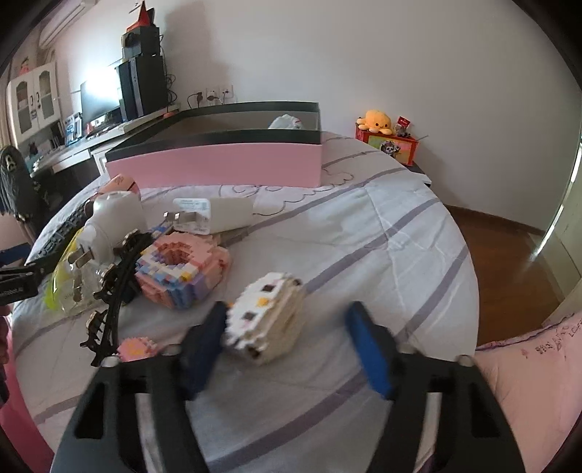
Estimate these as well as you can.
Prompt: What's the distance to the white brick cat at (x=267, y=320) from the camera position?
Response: It's 8.9 centimeters away.

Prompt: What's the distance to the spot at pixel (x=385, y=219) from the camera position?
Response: It's 17.4 centimeters away.

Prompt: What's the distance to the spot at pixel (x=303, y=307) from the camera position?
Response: It's 11.7 centimeters away.

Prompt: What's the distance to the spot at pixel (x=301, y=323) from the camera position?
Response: It's 10.4 centimeters away.

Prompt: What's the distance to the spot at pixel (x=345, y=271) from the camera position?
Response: It's 13.4 centimeters away.

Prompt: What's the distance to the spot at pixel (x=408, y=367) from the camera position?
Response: It's 6.0 centimeters away.

